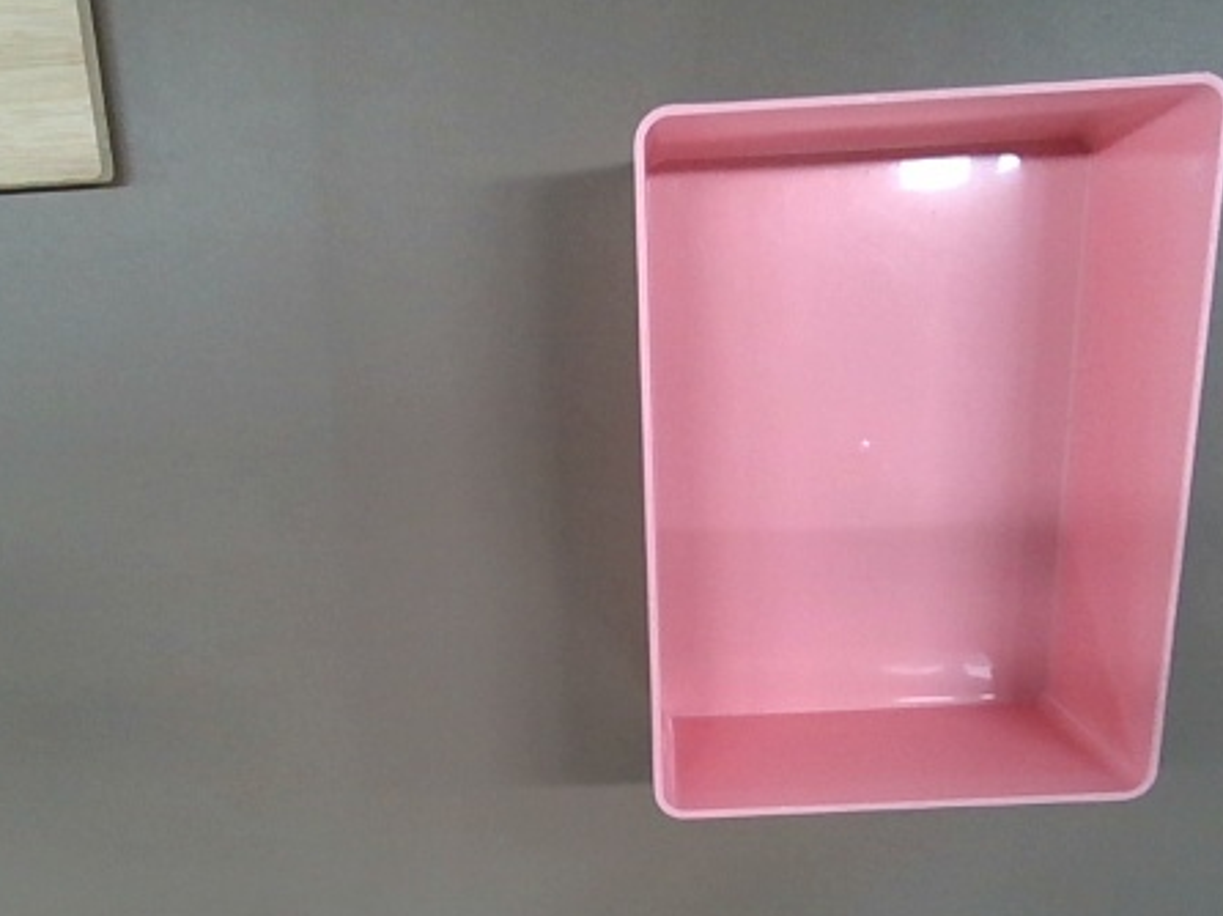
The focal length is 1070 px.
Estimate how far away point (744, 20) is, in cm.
50.8
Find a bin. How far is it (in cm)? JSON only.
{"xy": [1131, 423], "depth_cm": 50.0}
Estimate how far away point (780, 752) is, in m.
0.565
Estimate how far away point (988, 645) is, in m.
0.592
